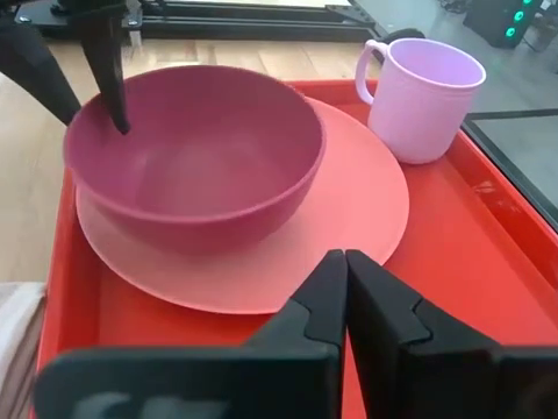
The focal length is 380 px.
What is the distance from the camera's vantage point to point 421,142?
329 mm

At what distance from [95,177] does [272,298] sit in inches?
5.13

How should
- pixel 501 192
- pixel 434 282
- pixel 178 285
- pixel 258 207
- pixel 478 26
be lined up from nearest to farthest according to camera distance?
pixel 258 207 → pixel 178 285 → pixel 434 282 → pixel 501 192 → pixel 478 26

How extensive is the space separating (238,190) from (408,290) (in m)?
0.218

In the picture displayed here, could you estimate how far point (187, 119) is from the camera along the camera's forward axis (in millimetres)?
291

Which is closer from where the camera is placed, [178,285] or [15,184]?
[178,285]

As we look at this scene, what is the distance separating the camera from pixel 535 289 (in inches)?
10.64

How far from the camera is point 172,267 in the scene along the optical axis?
0.810ft

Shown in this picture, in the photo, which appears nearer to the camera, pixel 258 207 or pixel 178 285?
pixel 258 207

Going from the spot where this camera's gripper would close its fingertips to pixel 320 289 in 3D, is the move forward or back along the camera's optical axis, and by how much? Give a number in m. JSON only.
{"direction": "back", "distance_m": 0.030}

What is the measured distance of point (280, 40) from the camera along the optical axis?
1.663ft

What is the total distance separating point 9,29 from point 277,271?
0.200 m

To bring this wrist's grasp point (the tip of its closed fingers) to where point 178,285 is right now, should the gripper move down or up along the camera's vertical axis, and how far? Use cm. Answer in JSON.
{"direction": "down", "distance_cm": 2.8}

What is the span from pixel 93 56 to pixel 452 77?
0.291 metres

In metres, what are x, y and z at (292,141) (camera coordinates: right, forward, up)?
(0.010, 0.273, 0.049)

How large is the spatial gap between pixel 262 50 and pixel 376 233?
12.67 inches

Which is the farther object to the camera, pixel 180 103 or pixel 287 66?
pixel 287 66

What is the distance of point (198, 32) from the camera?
484 mm

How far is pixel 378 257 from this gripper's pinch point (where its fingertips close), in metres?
0.154

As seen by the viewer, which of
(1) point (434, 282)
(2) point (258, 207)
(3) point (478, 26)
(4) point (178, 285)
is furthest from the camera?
(3) point (478, 26)

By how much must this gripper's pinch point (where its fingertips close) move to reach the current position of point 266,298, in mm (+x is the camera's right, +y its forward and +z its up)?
(-27, 120, -35)

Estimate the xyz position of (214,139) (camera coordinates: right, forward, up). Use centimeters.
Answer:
(-5.0, 29.9, 5.5)

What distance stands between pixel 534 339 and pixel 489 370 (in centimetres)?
26.5

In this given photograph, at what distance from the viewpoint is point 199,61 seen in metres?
0.451

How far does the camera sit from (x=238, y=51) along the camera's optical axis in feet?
1.565

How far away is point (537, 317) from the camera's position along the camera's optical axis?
25.4 cm

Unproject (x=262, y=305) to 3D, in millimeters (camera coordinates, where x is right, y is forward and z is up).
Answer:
(-9, 224, -56)
